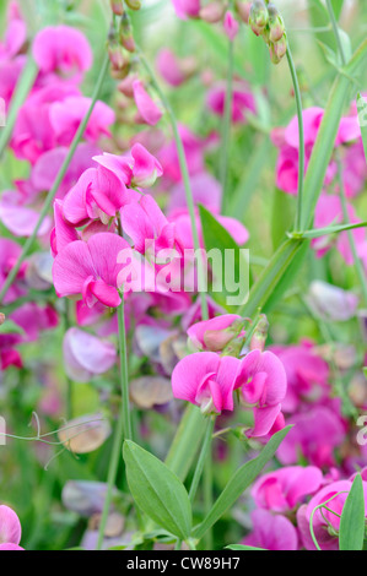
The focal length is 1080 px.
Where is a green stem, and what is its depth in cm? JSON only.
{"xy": [183, 177], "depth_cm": 39.1}
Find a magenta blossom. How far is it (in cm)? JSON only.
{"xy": [91, 269], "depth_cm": 33.4}
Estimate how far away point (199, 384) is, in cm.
34.1
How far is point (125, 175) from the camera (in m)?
0.334
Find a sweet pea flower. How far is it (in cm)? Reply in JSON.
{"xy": [262, 390], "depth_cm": 33.7}
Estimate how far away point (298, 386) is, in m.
0.498
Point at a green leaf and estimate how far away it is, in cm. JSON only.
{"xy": [239, 483], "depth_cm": 34.1}
